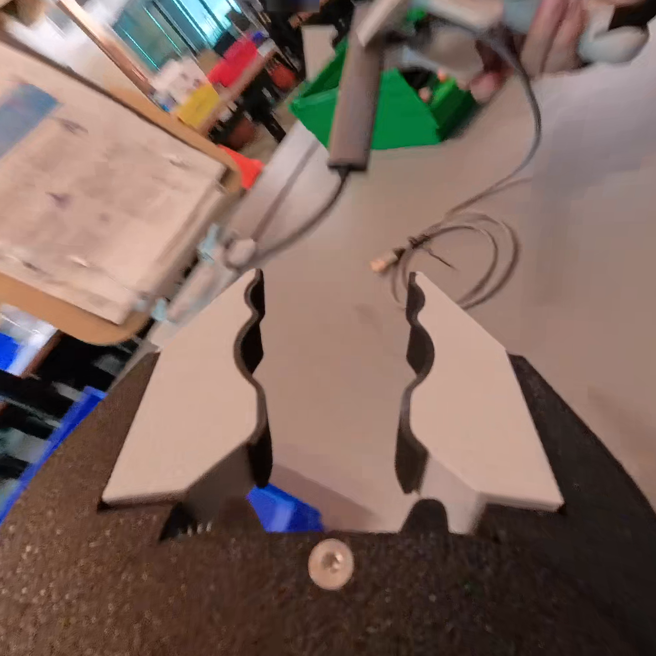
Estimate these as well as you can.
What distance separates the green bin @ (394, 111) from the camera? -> 42.4cm
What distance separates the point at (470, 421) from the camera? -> 7.6cm
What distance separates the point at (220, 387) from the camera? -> 8.4cm
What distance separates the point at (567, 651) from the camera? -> 4.4cm
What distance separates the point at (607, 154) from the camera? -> 27.5cm
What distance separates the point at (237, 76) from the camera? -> 206.2cm
